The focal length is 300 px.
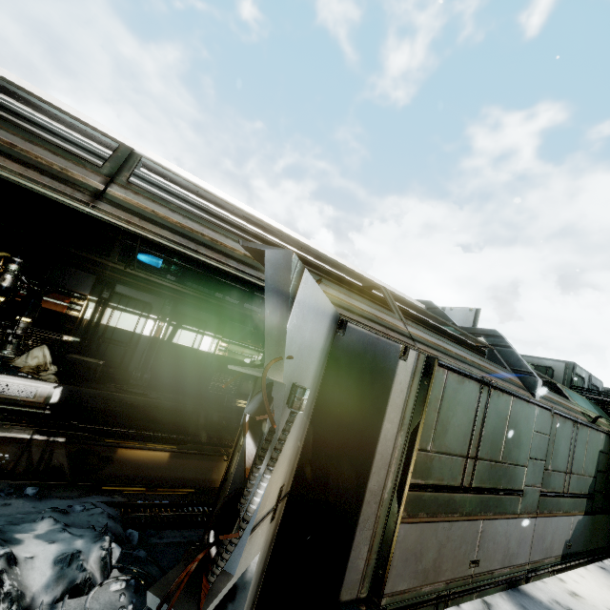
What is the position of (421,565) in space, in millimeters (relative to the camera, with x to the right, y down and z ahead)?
(1347, 3008, 3520)

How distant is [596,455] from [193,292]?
10.6 m

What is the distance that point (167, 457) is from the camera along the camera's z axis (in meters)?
6.06

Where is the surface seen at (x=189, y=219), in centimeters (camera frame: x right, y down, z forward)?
(-101, -75, 266)

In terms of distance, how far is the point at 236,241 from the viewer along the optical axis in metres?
2.91

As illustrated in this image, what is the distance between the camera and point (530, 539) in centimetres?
503

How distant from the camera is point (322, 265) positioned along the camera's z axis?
15.0ft

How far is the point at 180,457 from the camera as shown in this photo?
20.5 feet

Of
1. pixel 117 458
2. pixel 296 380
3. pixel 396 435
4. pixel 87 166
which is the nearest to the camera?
pixel 296 380

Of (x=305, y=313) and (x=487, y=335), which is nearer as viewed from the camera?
(x=305, y=313)

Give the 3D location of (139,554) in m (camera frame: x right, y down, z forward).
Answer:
(-1.55, 2.34, 2.86)

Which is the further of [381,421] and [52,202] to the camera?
[52,202]

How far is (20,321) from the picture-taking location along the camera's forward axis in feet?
22.2

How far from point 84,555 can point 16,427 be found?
14.0 ft

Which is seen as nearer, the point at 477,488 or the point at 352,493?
the point at 352,493

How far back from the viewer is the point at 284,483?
2.40 metres

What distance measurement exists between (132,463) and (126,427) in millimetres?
1650

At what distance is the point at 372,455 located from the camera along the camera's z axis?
3.26m

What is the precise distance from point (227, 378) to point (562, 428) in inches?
361

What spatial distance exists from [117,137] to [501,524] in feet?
26.4

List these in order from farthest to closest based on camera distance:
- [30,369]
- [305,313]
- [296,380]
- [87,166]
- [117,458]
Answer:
[30,369]
[117,458]
[87,166]
[296,380]
[305,313]

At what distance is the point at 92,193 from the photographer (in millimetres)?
2139

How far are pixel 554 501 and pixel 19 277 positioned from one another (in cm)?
1173
